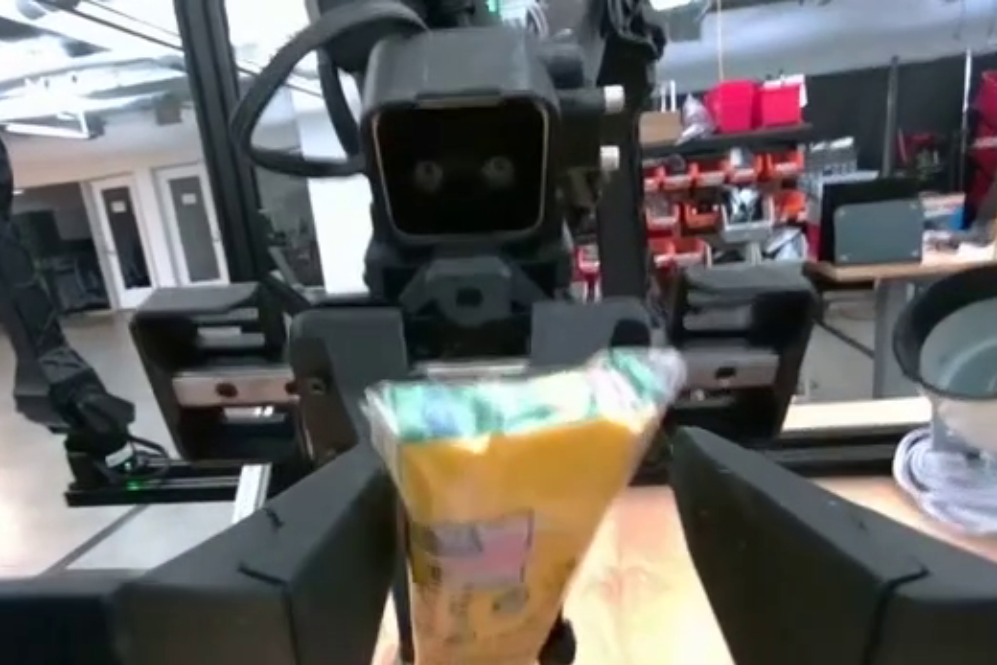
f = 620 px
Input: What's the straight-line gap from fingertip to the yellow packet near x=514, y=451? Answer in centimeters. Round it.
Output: Around 3 centimeters.
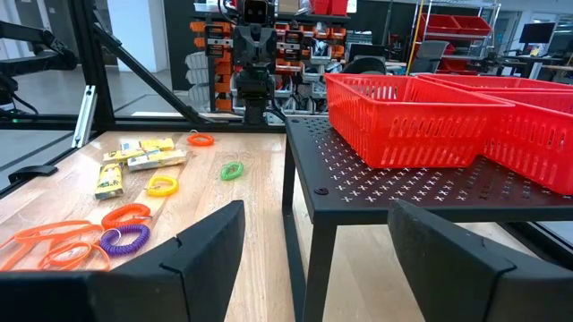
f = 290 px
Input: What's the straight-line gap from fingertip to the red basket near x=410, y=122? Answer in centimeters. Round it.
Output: Around 13 centimeters.
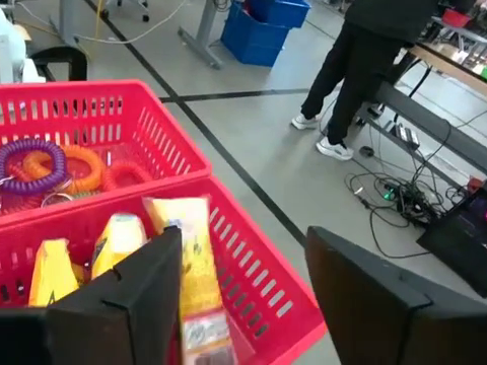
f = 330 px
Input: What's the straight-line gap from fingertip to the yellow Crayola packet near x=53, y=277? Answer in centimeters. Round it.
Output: Around 9 centimeters.
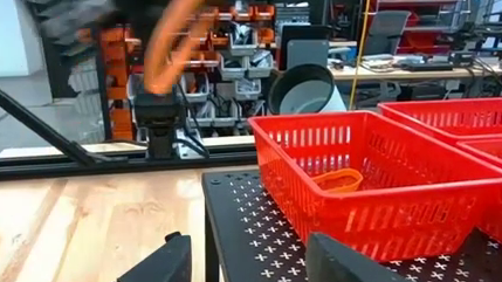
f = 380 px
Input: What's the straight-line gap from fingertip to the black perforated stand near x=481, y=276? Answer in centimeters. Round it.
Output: Around 18 centimeters.
